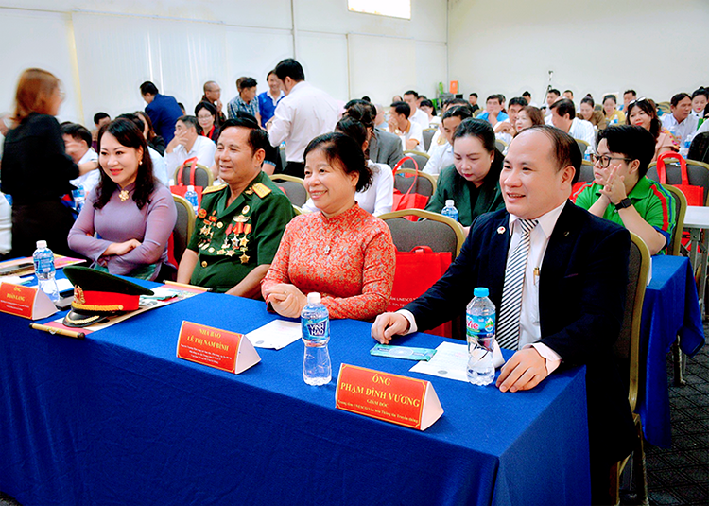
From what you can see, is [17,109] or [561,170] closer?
[561,170]

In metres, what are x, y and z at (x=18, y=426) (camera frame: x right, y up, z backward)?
(-1.08, -0.56, -1.75)

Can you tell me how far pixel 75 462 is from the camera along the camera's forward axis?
1.60 meters

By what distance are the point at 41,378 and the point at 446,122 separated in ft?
10.2

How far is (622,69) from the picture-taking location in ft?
39.1

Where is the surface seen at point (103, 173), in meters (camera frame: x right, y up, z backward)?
(-1.13, 0.36, -2.46)

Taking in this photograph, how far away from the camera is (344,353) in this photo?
1346 millimetres

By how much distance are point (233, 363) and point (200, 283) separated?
1.04 meters

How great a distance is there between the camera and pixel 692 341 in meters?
2.15

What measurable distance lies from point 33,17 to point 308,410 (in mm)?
7944

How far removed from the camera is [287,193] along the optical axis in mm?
3396

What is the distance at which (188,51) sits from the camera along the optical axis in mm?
8781

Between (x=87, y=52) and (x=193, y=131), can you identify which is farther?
(x=87, y=52)

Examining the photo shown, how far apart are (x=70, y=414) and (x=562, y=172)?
1540mm

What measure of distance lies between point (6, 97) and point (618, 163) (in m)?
7.39

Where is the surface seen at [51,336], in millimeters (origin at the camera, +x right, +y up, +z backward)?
(-890, -244, -1596)

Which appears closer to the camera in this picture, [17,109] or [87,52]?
[17,109]

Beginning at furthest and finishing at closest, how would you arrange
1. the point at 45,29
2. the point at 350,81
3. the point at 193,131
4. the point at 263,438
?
1. the point at 350,81
2. the point at 45,29
3. the point at 193,131
4. the point at 263,438

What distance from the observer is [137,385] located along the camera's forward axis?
142cm

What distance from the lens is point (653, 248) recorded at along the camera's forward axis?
219 cm

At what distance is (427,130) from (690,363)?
19.4ft

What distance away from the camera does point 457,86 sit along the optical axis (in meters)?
14.2

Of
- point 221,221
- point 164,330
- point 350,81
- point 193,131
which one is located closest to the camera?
point 164,330
